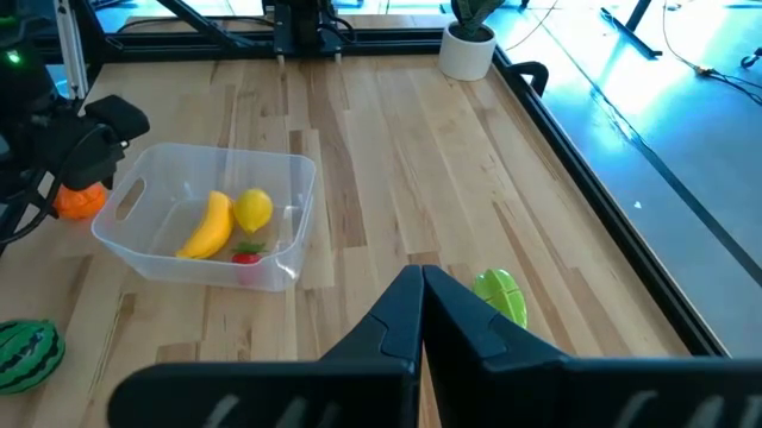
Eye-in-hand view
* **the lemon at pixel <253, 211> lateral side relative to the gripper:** left
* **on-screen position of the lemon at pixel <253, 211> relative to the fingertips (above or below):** above
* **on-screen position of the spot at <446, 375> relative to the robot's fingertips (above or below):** below
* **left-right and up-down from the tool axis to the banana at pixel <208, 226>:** left 20.7 centimetres / down 10.6 centimetres
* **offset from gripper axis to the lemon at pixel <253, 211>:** left 16.2 centimetres / down 9.4 centimetres
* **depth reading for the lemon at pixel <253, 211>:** 44.0 centimetres
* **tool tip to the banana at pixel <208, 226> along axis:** 30.0 centimetres
